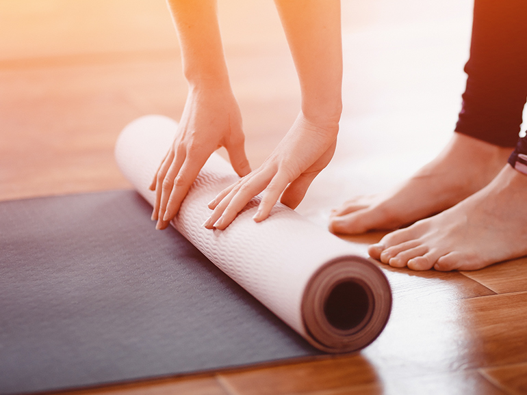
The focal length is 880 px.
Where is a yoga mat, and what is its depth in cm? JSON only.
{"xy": [270, 251], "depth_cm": 104.5}
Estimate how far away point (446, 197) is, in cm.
136.1
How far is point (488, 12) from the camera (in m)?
1.32
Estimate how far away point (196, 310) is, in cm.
107.1
